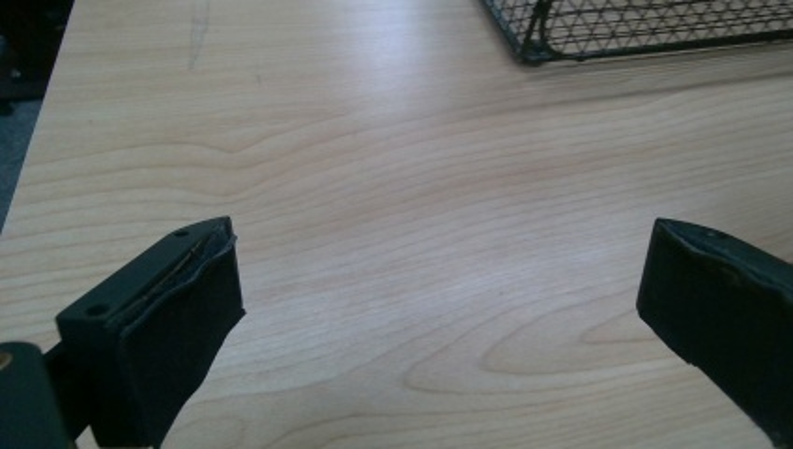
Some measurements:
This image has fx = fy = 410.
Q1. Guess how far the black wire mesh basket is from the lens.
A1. 214 mm

